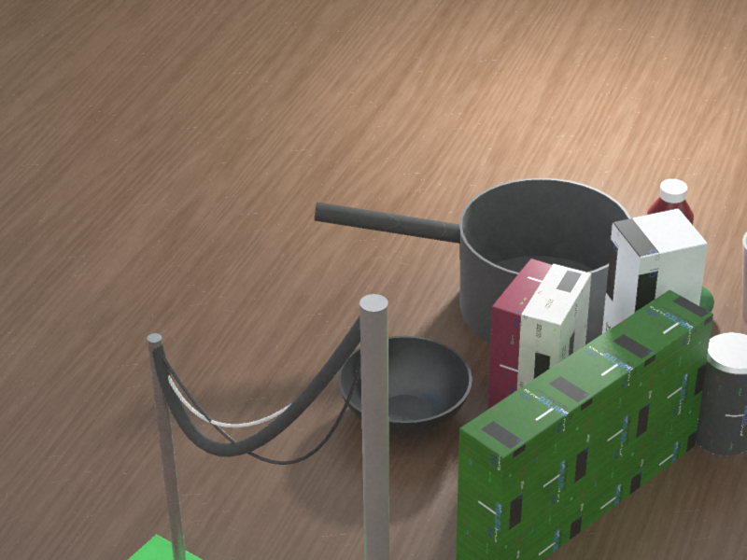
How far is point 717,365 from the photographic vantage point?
67.36 inches

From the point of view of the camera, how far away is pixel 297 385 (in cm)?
187.7

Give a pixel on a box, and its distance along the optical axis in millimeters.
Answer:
(583, 434), 1600 millimeters

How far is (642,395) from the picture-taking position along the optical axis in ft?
5.42

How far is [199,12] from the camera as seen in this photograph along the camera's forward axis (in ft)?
8.48

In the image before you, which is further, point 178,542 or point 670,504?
point 670,504

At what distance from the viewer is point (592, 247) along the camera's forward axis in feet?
6.63

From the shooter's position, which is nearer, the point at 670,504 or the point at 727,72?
the point at 670,504

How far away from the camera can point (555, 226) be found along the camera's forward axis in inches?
80.04

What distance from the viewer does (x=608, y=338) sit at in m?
1.65

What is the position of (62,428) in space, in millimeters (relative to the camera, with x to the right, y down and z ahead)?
(-340, 162, 1822)

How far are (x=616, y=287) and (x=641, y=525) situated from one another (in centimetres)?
24.9

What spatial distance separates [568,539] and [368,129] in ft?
2.66

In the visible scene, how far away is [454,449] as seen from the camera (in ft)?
5.87

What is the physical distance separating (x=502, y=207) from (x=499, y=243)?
51 mm

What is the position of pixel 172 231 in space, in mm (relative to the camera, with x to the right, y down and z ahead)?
(-255, -62, 2119)

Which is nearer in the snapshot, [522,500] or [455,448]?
[522,500]

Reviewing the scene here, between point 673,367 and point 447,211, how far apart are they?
0.55 meters
